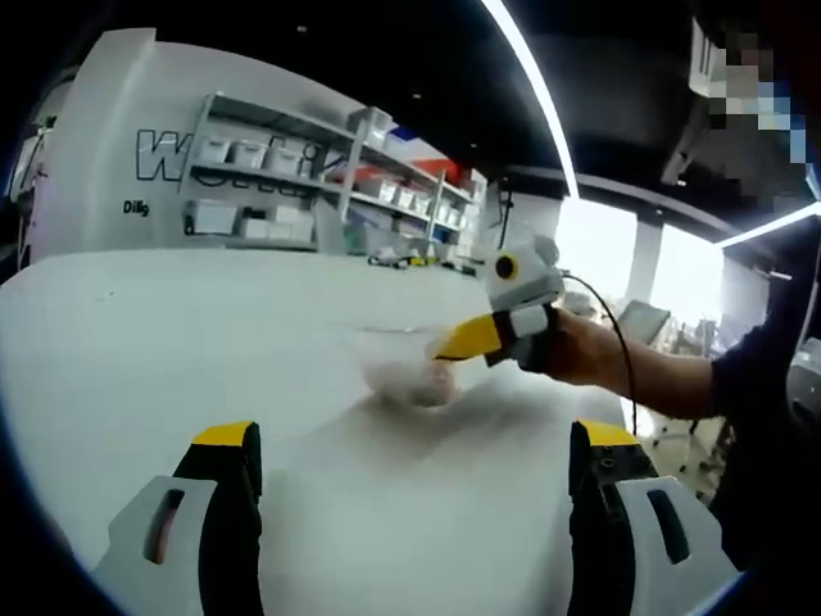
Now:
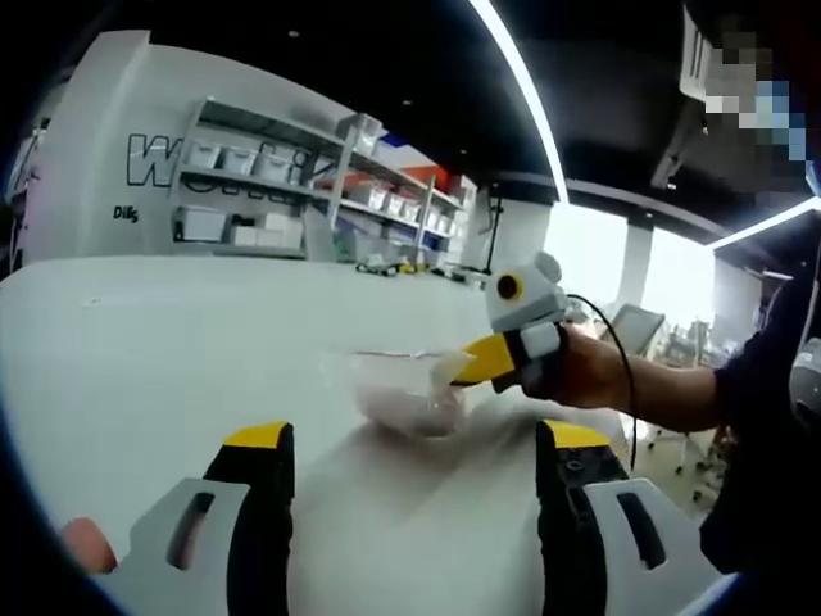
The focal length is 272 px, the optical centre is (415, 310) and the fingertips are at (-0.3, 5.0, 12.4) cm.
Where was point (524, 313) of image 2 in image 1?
[519, 293]
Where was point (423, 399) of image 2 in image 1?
[420, 373]
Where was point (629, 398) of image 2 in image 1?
[628, 385]
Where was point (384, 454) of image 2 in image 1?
[382, 424]
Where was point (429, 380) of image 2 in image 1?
[424, 355]
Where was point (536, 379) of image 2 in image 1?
[526, 356]
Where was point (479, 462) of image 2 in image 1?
[474, 435]
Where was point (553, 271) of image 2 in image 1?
[550, 254]
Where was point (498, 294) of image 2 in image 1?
[496, 274]
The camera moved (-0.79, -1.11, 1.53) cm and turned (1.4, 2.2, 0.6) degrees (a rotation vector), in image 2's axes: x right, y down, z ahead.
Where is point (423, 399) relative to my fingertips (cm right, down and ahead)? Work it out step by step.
Match in image 1: (420, 373)
Lens distortion: too large to triangulate
Estimated depth ~ 15.0 cm
Right of the camera ~ 0.5 cm
Down from the camera ~ 5.2 cm
From the fingertips = (right, down, depth) - fingertips = (0.5, 5.2, 15.0) - (-0.3, 5.0, 12.4) = (0.8, 0.2, 2.6) cm
Between the fingers? no
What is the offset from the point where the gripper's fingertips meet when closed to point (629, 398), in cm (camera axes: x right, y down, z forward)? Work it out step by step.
Match in image 1: (628, 385)
Lens distortion: too large to triangulate
Estimated depth ~ 20.7 cm
Right of the camera ~ 22.4 cm
Down from the camera ~ 9.3 cm
From the fingertips = (right, down, depth) - fingertips = (22.4, 9.3, 20.7) - (-0.3, 5.0, 12.4) = (22.7, 4.3, 8.3) cm
Between the fingers? no
